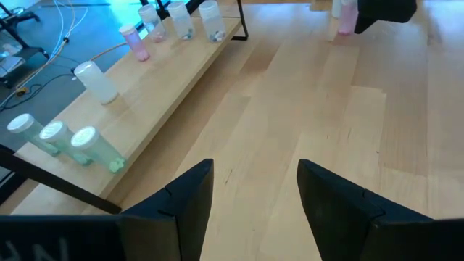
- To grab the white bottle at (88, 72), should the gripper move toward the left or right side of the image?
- Left.
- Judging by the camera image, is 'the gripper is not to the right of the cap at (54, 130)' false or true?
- False.
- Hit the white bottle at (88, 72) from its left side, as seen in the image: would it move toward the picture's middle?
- Yes.
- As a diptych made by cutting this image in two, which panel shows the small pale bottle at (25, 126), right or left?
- Left.
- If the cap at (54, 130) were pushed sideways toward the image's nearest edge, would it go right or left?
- Left.
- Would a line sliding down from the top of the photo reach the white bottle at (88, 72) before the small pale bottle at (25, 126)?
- Yes.
